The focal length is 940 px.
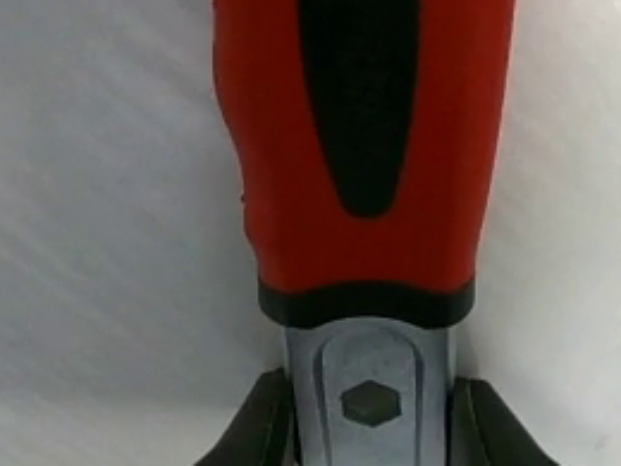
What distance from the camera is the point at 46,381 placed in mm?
153

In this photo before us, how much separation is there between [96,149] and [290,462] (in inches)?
1.91

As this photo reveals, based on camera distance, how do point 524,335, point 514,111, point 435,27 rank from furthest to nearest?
point 524,335
point 514,111
point 435,27

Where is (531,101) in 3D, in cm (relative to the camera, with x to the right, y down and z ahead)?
(2.9, -1.7, 12.0)

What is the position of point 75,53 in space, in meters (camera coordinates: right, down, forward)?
(-0.029, -0.022, 0.120)

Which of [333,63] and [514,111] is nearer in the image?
[333,63]

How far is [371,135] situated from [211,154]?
29 mm

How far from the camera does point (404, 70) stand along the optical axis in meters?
0.101

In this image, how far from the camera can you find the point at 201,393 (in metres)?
0.153

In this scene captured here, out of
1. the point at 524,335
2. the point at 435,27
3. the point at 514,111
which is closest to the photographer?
the point at 435,27

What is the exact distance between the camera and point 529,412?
0.498 feet

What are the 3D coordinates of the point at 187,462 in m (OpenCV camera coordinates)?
(-0.021, 0.039, 0.163)

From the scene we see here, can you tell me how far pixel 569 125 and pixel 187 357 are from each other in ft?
0.224

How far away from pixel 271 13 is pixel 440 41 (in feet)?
0.059

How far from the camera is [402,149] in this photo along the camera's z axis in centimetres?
10.6

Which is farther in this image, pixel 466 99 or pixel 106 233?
pixel 106 233

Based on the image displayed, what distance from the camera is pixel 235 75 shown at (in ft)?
0.343

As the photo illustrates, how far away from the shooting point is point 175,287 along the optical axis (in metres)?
0.141

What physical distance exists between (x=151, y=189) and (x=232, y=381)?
0.037 m

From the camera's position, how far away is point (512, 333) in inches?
5.59

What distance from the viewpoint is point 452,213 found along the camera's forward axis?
0.367ft

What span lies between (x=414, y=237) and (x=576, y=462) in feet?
0.223

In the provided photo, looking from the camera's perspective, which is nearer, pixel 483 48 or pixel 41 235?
pixel 483 48
